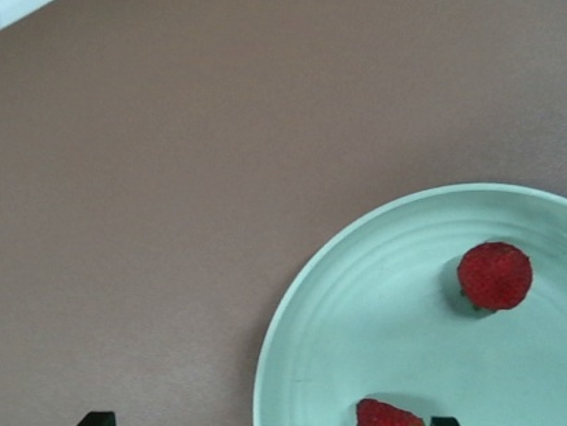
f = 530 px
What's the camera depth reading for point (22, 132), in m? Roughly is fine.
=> 0.29 meters
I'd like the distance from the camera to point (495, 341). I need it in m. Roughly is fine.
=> 0.24 meters
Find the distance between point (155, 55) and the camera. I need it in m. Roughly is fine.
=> 0.29 meters
